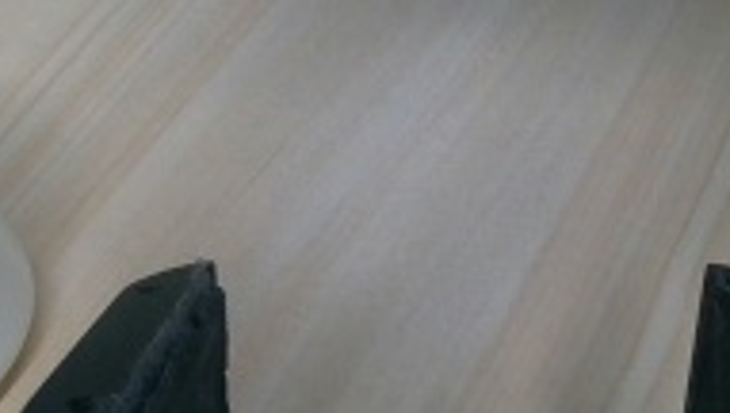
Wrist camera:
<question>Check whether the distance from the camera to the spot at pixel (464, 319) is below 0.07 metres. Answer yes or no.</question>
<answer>No</answer>
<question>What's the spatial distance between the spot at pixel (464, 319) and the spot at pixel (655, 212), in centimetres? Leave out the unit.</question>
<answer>4.3</answer>
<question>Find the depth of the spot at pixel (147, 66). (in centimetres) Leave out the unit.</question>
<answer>19.2</answer>
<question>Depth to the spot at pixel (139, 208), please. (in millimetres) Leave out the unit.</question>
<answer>172</answer>
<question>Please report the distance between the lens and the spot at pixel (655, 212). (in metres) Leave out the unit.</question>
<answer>0.160</answer>
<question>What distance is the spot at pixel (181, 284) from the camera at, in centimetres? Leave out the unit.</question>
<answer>9.1</answer>
